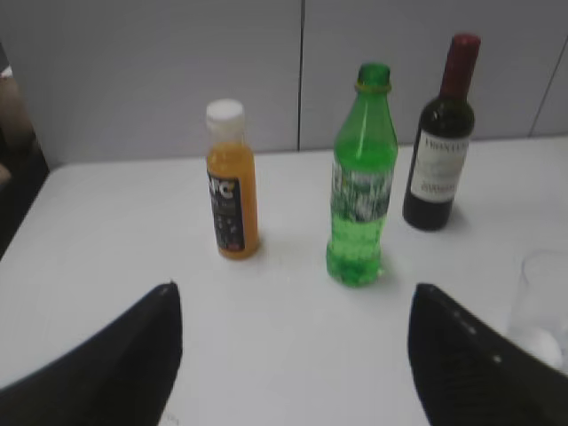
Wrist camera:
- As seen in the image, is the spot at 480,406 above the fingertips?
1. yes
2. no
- 2. no
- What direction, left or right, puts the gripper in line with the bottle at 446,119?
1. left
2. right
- 2. right
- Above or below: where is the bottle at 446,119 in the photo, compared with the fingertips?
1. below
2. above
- 2. above
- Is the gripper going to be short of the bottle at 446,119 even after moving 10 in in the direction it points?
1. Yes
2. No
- 1. Yes
